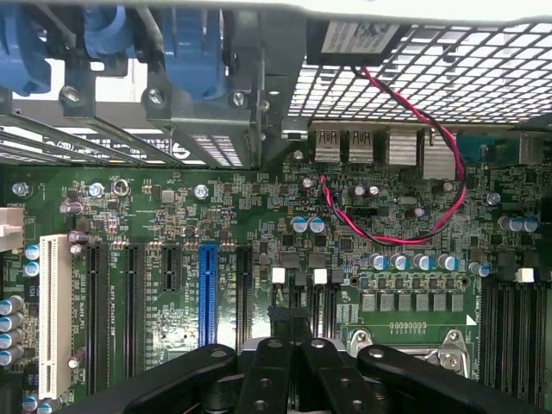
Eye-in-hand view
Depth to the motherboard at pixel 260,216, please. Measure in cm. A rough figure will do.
19
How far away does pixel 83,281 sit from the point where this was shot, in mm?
190
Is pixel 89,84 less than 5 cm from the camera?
No
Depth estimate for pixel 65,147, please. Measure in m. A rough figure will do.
0.13
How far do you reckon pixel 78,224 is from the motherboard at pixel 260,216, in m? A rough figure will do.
0.10
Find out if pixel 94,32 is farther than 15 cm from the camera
No
